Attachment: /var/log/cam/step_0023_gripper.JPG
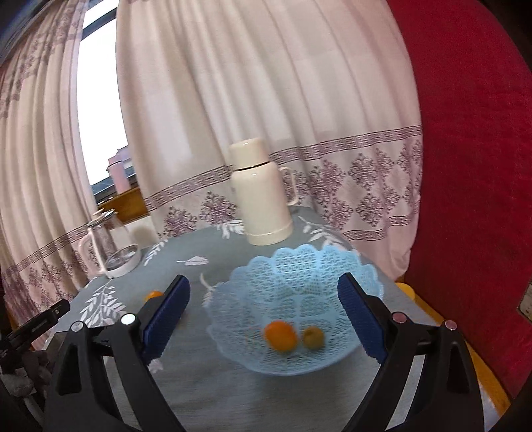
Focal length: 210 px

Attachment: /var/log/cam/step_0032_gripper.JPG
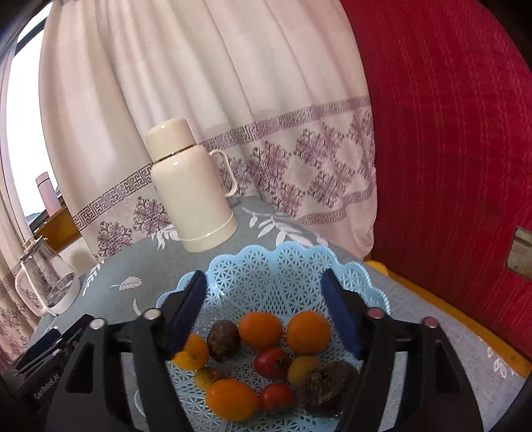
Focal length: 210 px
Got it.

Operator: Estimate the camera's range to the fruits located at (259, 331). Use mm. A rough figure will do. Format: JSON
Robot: {"value_mm": 151}
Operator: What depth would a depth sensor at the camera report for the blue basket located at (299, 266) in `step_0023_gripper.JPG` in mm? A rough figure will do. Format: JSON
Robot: {"value_mm": 322}
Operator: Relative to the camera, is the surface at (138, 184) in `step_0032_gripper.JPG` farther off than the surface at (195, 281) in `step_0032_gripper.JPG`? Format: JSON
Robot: {"value": true}
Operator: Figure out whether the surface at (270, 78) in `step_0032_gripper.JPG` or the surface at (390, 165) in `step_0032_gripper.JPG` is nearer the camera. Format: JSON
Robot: {"value": "surface at (270, 78) in `step_0032_gripper.JPG`"}
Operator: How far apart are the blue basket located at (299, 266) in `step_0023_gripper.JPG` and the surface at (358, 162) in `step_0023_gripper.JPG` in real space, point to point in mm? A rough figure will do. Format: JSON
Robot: {"value_mm": 572}
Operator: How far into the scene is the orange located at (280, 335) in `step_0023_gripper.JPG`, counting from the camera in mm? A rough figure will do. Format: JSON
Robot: {"value_mm": 200}
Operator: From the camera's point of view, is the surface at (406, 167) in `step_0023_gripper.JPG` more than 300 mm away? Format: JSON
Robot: {"value": true}
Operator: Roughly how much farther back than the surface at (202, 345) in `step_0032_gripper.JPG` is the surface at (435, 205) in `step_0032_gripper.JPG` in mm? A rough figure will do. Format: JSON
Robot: {"value_mm": 488}
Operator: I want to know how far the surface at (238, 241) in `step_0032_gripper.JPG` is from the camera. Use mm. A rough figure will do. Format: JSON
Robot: {"value_mm": 358}
